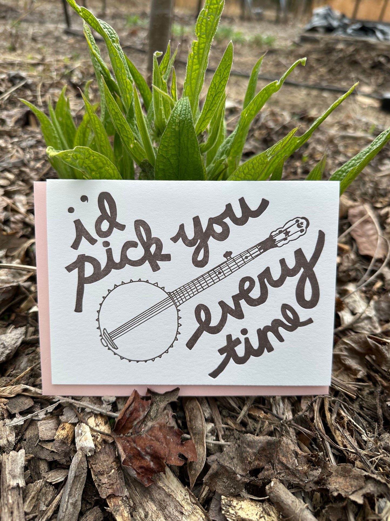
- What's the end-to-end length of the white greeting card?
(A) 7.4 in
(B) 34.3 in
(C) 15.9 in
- A
